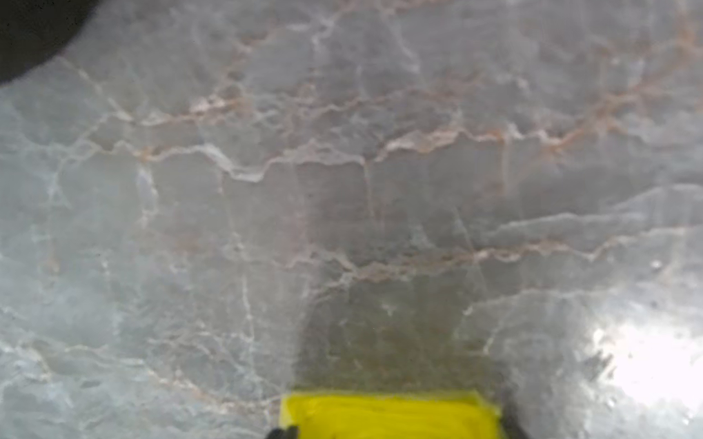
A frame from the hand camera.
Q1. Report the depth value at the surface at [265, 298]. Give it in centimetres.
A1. 9.7 cm.

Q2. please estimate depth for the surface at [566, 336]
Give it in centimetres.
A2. 8.4 cm.

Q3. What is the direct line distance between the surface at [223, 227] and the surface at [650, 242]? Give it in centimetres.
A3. 7.8 cm.

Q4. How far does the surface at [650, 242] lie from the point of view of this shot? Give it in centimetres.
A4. 7.4 cm.

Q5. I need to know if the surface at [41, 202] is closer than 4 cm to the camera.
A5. No.

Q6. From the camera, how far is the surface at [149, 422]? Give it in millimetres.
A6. 119 mm.

